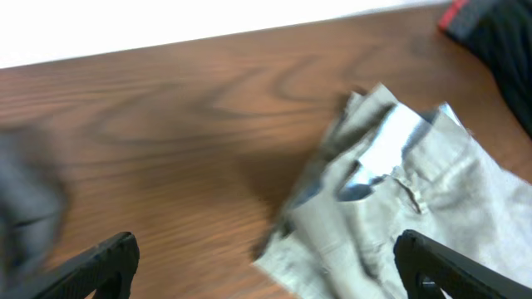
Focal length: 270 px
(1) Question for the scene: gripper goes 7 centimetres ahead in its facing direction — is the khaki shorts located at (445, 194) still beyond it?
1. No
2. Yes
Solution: 2
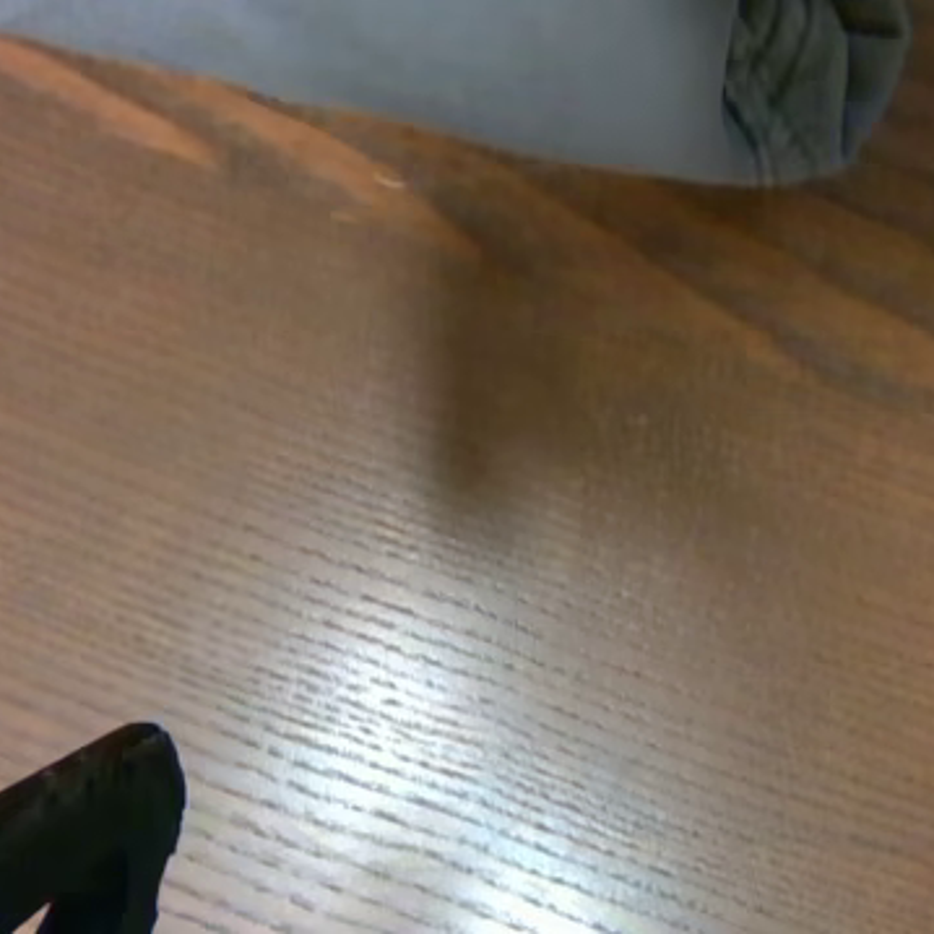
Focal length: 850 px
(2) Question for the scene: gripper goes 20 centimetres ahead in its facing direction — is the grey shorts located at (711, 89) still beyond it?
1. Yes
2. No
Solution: 2
